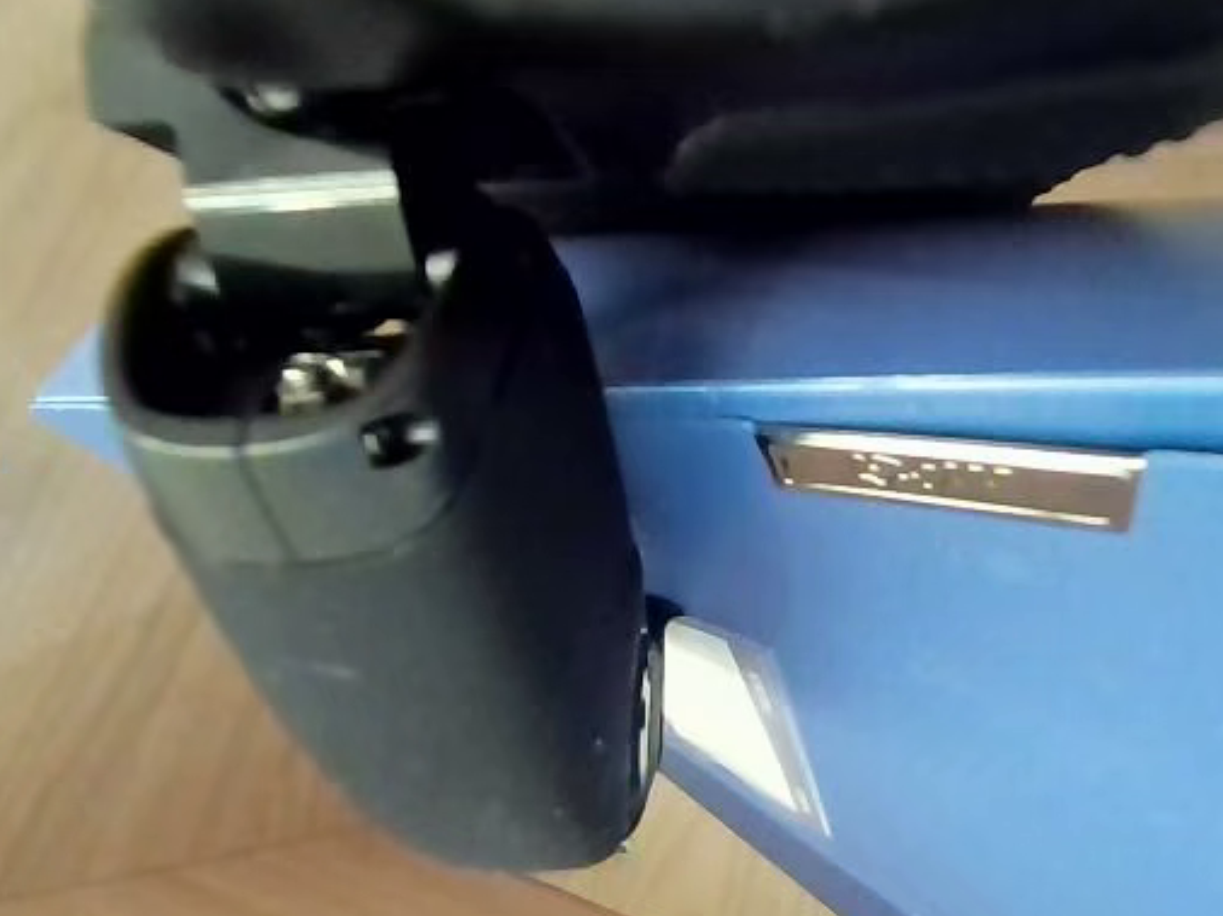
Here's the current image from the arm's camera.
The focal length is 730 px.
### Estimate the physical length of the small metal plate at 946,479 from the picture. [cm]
3.2

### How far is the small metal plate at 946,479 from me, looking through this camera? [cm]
6.4

